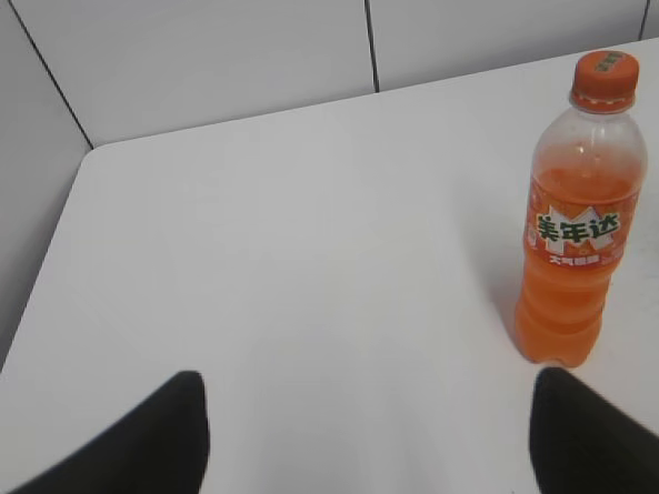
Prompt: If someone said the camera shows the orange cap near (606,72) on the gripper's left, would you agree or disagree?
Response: Disagree.

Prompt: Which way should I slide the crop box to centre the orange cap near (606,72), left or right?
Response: Right.

